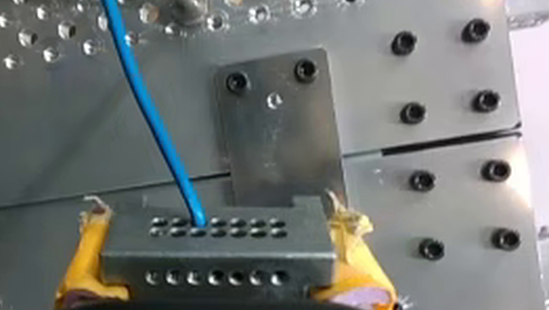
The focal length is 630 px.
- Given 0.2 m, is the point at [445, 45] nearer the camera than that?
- No.
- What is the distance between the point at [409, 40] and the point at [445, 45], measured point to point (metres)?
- About 0.015 m.
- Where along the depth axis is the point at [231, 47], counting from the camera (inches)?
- About 11.5 in.
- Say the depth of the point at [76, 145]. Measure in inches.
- About 11.6 in.
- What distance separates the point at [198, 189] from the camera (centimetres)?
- About 29.2 cm.
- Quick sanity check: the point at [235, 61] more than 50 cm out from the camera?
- No.
